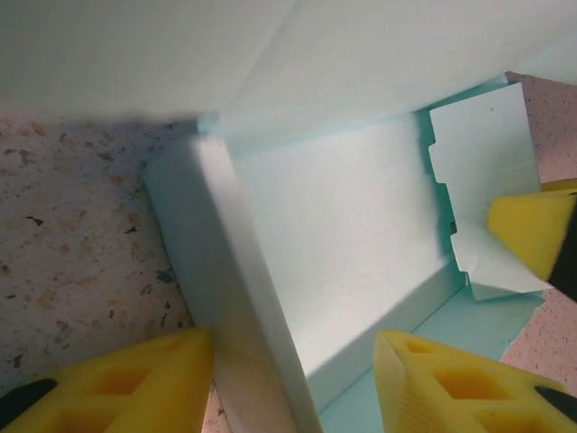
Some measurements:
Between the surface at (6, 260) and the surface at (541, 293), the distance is 20.8 cm.
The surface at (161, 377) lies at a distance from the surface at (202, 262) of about 2.6 cm.
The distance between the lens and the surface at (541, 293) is 16.9 cm.
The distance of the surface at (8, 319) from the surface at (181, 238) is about 4.2 cm.
